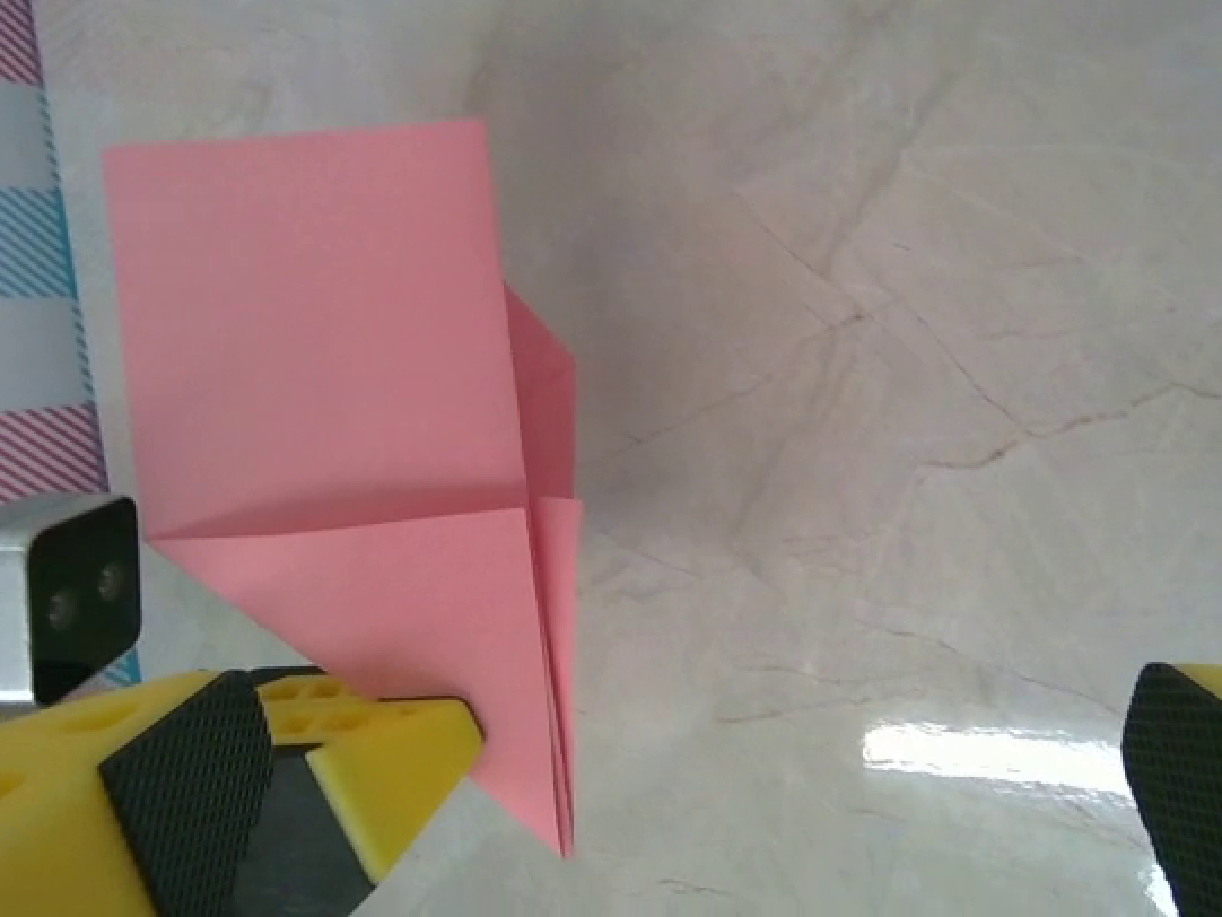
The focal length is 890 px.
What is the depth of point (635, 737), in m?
0.327
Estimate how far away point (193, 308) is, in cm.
20.8
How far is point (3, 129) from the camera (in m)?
0.680
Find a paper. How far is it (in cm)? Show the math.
Pixel: (353, 407)
Endpoints: (144, 514), (572, 483)
Apparent size = √((572 - 144)² + (514 - 483)²) = 429 px
Real size ≈ 10.5 cm
Distance from the camera = focal length × real size / apparent size = 890 × 10.5 / 429 = 21.8 cm
